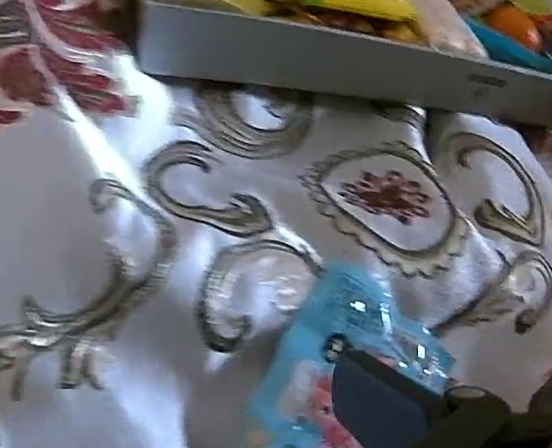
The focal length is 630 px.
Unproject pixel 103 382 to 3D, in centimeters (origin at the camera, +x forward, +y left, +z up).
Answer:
(17.9, 5.1, -4.9)

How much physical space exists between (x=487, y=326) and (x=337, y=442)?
0.295ft

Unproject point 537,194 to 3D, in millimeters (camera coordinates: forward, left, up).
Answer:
(276, -124, 12)

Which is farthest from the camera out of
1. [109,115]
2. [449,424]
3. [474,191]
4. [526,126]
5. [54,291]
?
[526,126]

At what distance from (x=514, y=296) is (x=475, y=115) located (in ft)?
0.357

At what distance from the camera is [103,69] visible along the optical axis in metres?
0.245

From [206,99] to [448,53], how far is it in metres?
0.117

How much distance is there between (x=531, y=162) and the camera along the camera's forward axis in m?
0.291

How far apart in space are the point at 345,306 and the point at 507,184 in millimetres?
118

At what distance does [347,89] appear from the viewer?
29.2 centimetres

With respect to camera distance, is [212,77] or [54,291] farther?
[212,77]

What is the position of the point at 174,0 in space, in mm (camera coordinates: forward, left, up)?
(247, 40, 93)

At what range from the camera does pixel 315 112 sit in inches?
11.95

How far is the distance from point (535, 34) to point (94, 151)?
280 mm

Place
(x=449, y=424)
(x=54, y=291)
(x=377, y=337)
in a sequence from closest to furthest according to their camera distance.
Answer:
(x=449, y=424), (x=54, y=291), (x=377, y=337)

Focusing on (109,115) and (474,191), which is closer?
(109,115)

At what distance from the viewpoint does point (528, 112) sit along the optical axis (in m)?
0.311

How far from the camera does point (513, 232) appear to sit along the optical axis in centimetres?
25.7

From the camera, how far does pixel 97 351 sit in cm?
18.4

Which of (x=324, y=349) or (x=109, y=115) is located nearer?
(x=324, y=349)

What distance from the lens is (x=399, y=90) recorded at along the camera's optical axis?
295mm

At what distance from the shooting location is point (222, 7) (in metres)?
0.252

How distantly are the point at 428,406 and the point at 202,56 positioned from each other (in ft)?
0.658
